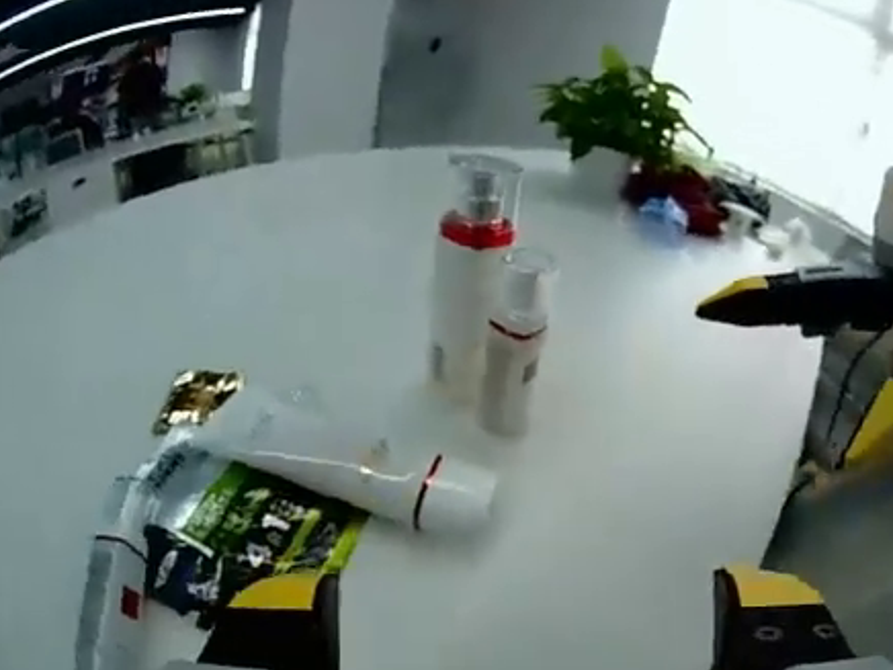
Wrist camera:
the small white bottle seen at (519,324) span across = 3 cm
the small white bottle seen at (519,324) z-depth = 24 cm
